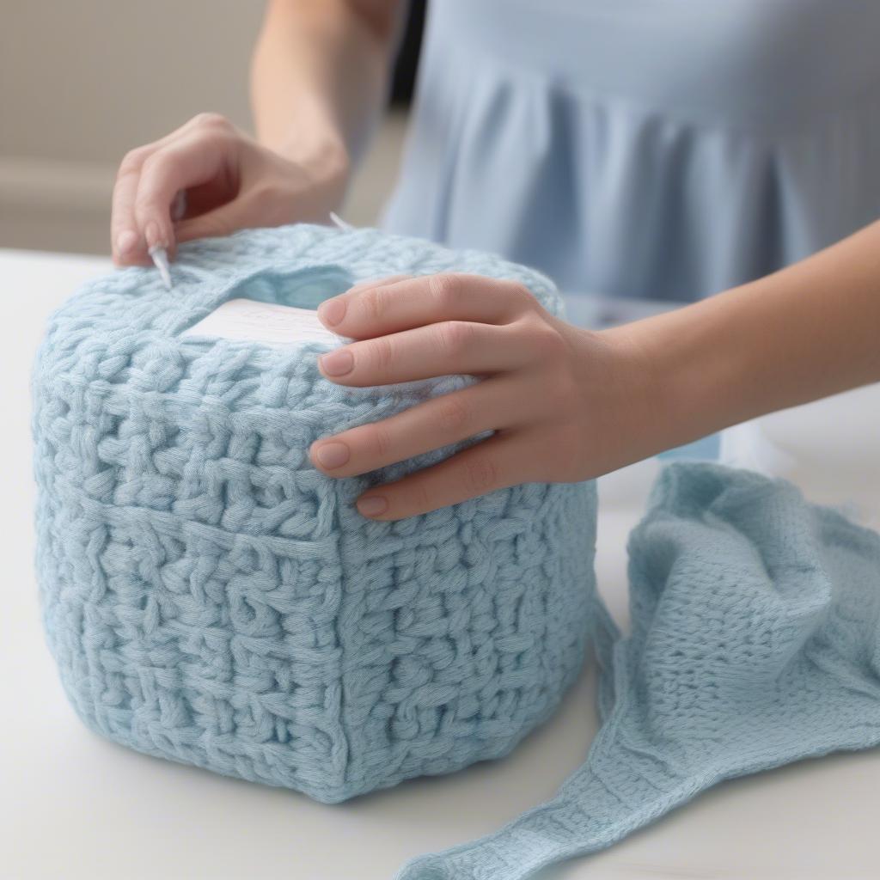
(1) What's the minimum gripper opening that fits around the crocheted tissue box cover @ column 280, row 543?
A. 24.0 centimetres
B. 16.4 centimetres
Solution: A
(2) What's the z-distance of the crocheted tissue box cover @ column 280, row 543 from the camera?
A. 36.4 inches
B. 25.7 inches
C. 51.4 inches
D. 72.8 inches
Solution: B
